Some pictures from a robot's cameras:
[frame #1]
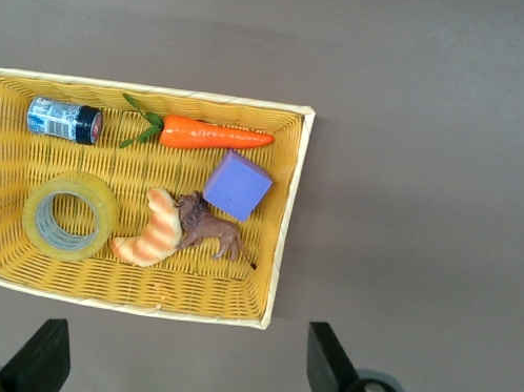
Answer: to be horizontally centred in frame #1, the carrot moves right.
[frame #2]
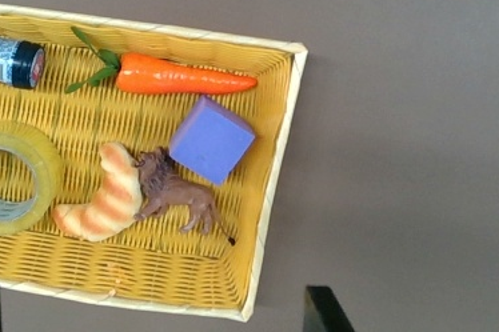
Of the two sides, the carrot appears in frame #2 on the left.
